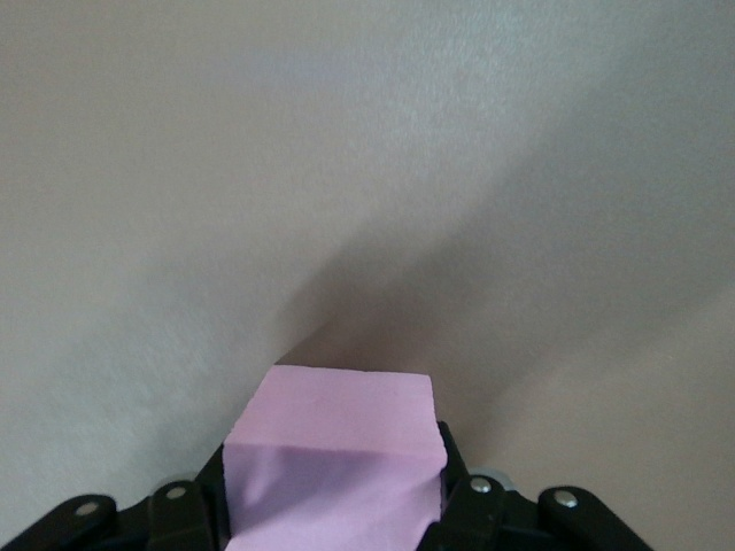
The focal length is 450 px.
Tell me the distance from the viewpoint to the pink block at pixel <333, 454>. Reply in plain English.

The picture puts the pink block at pixel <333, 454> at a depth of 0.118 m.

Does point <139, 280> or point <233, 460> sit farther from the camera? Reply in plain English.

Depth comparison of point <139, 280> and point <233, 460>: the farther is point <139, 280>.

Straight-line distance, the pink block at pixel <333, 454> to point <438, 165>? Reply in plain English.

The real-world distance between the pink block at pixel <333, 454> and point <438, 165> is approximately 0.103 m.

